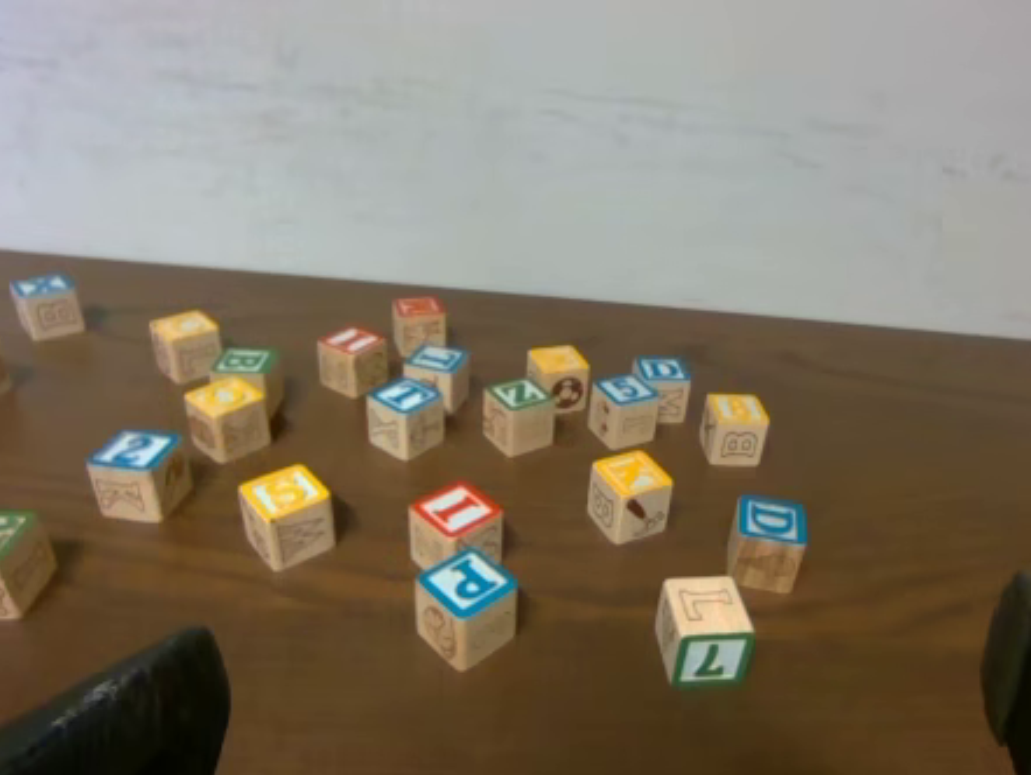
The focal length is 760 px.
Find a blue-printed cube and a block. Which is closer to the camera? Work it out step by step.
Blue-printed cube: at (770, 528), depth ≈ 34.2 cm
Block: at (703, 626), depth ≈ 28.8 cm
Compare the depths: 28.8 < 34.2
Answer: block
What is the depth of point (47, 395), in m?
0.43
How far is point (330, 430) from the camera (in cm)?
42.6
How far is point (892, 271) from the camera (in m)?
0.62
